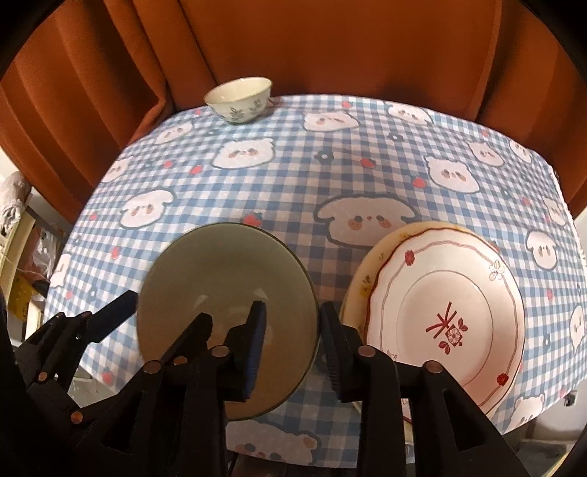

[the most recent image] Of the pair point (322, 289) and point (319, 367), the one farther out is point (322, 289).
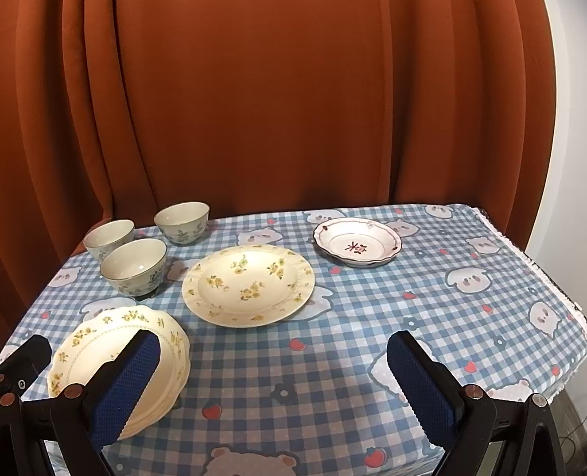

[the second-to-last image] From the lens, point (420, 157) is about 289 millimeters away.
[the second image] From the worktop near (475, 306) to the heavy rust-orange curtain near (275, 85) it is 575 millimeters.
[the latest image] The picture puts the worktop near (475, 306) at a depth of 380 millimeters.
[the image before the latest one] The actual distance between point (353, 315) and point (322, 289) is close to 58 millimeters.
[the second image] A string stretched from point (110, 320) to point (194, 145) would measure 412 millimeters.
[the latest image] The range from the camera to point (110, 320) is 320 millimeters.
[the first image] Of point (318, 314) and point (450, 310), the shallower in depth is point (318, 314).
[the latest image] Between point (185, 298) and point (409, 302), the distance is 342 millimeters.
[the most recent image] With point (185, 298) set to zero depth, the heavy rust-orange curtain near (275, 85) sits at 156 millimeters.
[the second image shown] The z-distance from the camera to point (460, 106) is 580 millimeters.
